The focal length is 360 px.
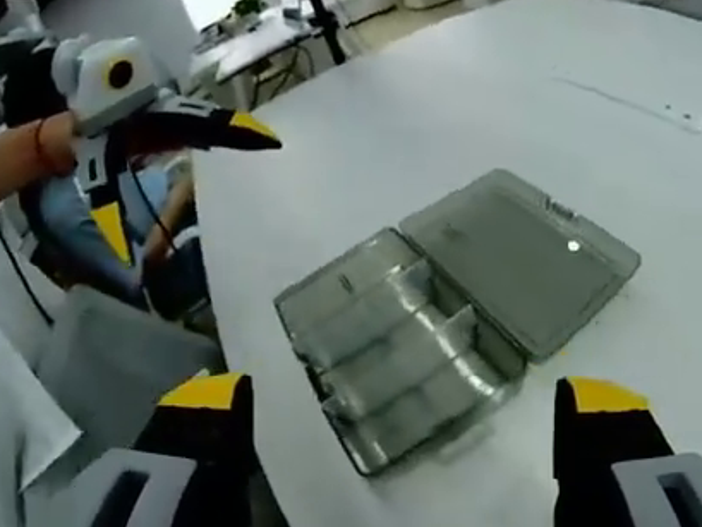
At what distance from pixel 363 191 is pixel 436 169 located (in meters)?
0.089

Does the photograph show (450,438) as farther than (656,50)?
No

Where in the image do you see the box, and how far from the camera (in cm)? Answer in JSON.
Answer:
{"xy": [399, 335], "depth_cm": 27.8}

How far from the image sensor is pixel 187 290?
3.418ft

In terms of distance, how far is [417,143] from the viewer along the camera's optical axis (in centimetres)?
44.3

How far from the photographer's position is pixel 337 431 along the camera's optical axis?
0.651ft

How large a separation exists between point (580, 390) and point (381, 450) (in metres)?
0.178

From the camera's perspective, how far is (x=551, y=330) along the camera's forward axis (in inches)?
8.03

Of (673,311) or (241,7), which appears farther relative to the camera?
(241,7)

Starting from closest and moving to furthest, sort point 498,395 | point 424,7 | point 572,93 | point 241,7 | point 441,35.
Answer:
point 498,395
point 572,93
point 441,35
point 241,7
point 424,7

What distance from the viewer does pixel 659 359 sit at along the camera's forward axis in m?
0.177

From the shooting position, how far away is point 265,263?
0.397 m

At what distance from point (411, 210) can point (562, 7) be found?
840mm

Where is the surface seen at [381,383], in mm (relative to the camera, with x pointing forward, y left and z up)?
(230, -18, -79)

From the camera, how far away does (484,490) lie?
0.601ft

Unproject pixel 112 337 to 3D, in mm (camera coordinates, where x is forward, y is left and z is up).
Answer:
(255, 202, -67)

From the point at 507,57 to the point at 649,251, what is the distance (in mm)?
481

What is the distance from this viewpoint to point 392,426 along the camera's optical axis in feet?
0.763
